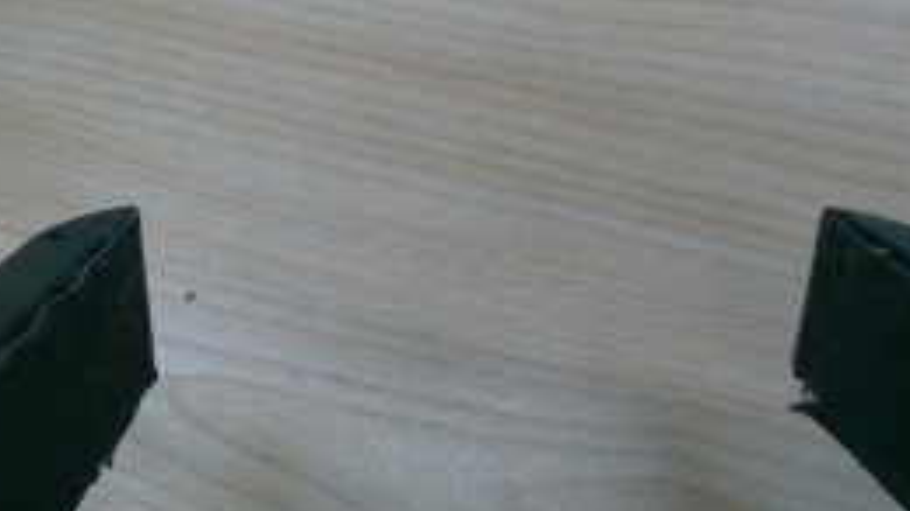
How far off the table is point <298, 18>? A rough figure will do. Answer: 0 centimetres
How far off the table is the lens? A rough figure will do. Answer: 12 centimetres
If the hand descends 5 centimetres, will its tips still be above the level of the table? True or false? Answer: false
